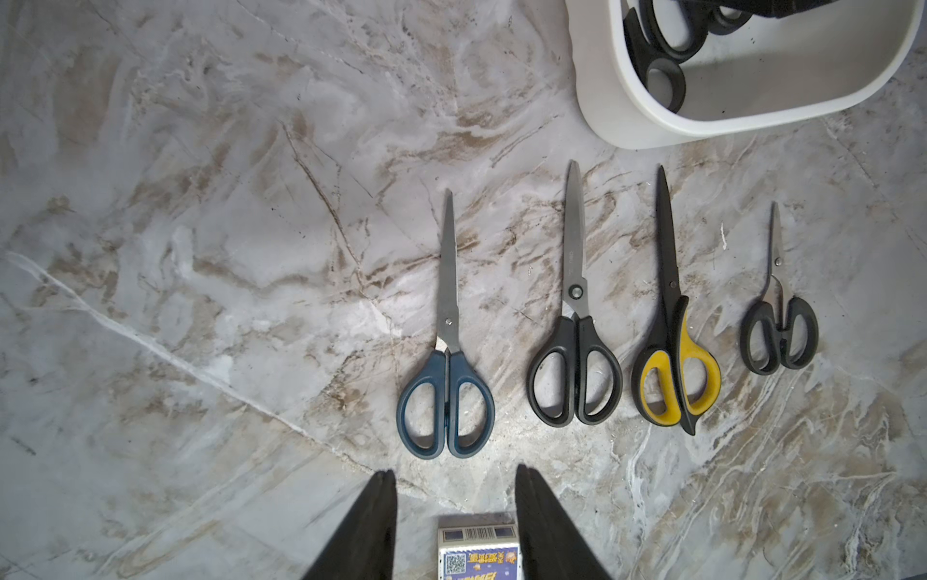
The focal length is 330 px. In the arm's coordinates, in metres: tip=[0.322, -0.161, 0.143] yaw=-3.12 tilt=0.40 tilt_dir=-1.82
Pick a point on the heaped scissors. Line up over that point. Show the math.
Heaped scissors: pixel (445, 371)
Going straight down, the gripper lands at: (439, 364)
Gap right in the image: about 0.004 m
Gap up in the image: about -0.005 m
Image right, in the arm's axes = (cos(yaw), sin(yaw)) = (cos(-3.12), sin(-3.12)) = (-1.000, -0.022)
Image up, in the arm's axes = (-sin(yaw), cos(yaw)) = (0.022, -1.000)
Move = gap right * image right + gap up * image up = 0.004 * (-1.000, -0.022) + (-0.005) * (0.022, -1.000) = (-0.004, 0.005) m
New position = tip + move = (0.322, -0.161) + (-0.004, 0.005) = (0.318, -0.156) m
Length of the move = sqrt((-0.004)^2 + 0.005^2) = 0.006 m
Lined up before moving (within 0.02 m)? 0.006 < 0.02, so yes
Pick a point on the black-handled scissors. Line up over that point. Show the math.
Black-handled scissors: pixel (793, 307)
Going straight down, the gripper lands at: (439, 364)
Gap right in the image: about 0.258 m
Gap up in the image: about 0.031 m
Image right, in the arm's axes = (cos(yaw), sin(yaw)) = (cos(-3.12), sin(-3.12)) = (-1.000, -0.022)
Image up, in the arm's axes = (-sin(yaw), cos(yaw)) = (0.022, -1.000)
Move = gap right * image right + gap up * image up = 0.258 * (-1.000, -0.022) + 0.031 * (0.022, -1.000) = (-0.257, -0.037) m
New position = tip + move = (0.322, -0.161) + (-0.257, -0.037) = (0.065, -0.198) m
Length of the move = sqrt((-0.257)^2 + (-0.037)^2) = 0.260 m
Lined up before moving (within 0.02 m)? 0.260 >= 0.02, so no
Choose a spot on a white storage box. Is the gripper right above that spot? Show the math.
White storage box: pixel (790, 69)
Going straight down, the gripper lands at: (439, 364)
Gap right in the image: about 0.239 m
Gap up in the image: about 0.183 m
Image right, in the arm's axes = (cos(yaw), sin(yaw)) = (cos(-3.12), sin(-3.12)) = (-1.000, -0.022)
Image up, in the arm's axes = (-sin(yaw), cos(yaw)) = (0.022, -1.000)
Move = gap right * image right + gap up * image up = 0.239 * (-1.000, -0.022) + 0.183 * (0.022, -1.000) = (-0.235, -0.188) m
New position = tip + move = (0.322, -0.161) + (-0.235, -0.188) = (0.087, -0.349) m
Length of the move = sqrt((-0.235)^2 + (-0.188)^2) = 0.301 m
Lined up (within 0.02 m)? 0.301 >= 0.02, so no
